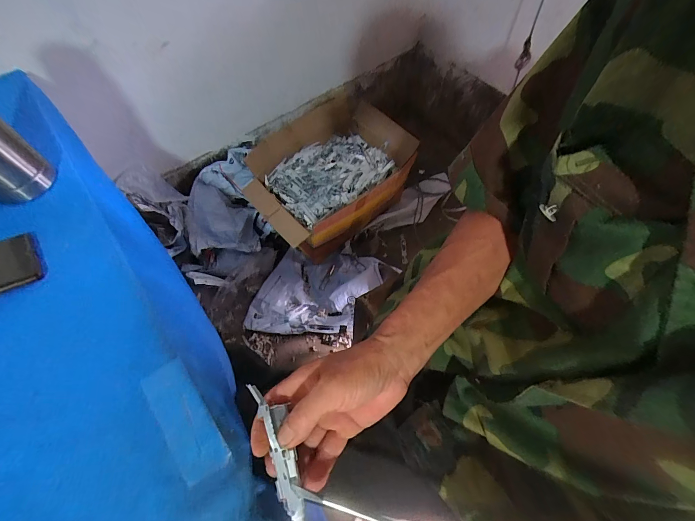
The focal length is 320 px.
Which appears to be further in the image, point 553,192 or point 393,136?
point 393,136

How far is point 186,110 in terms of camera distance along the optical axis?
0.874 metres

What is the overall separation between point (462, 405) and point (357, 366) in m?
0.145

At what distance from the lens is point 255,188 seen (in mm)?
938

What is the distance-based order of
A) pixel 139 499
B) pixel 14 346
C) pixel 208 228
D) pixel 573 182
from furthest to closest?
pixel 208 228 → pixel 14 346 → pixel 139 499 → pixel 573 182

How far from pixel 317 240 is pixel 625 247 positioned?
0.784 m

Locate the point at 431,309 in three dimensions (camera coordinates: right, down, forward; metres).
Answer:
(0.080, 0.048, 0.309)

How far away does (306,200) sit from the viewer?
0.978 m

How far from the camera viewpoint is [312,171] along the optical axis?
1.011 m

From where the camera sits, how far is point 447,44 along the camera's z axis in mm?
1097

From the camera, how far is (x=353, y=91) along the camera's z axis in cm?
109.8

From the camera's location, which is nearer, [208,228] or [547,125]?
[547,125]

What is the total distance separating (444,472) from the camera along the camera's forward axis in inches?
12.29

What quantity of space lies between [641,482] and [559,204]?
0.241 metres

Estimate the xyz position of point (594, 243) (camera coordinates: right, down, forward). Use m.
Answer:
(0.157, -0.011, 0.204)

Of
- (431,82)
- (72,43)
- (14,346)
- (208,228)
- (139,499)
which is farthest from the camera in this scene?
(431,82)

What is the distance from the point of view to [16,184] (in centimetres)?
41.7

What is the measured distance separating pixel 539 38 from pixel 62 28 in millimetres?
1071

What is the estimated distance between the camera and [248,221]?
3.354 feet

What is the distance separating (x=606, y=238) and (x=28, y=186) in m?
0.638

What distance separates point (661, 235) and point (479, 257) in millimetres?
153

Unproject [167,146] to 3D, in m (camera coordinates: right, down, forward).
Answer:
(-0.572, -0.360, 1.012)
